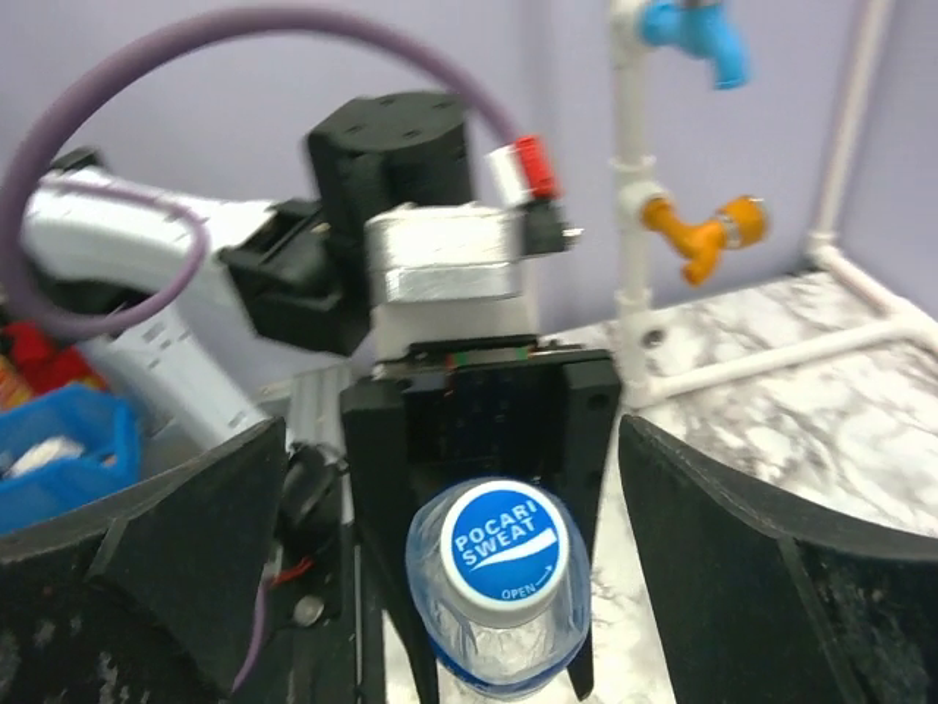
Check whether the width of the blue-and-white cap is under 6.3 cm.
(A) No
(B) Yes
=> B
